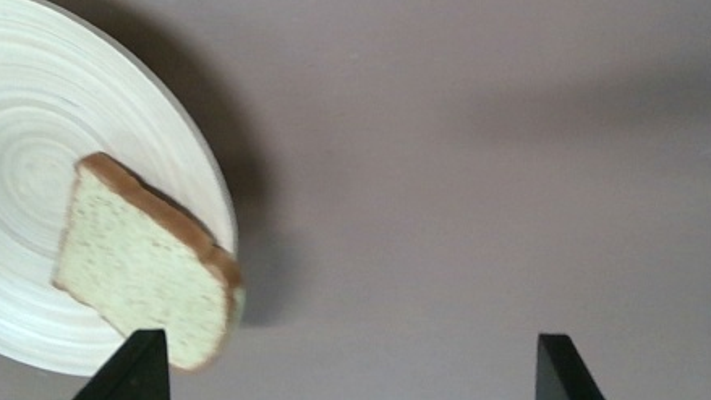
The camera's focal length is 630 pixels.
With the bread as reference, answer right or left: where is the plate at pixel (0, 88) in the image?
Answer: left
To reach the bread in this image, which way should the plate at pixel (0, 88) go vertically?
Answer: down
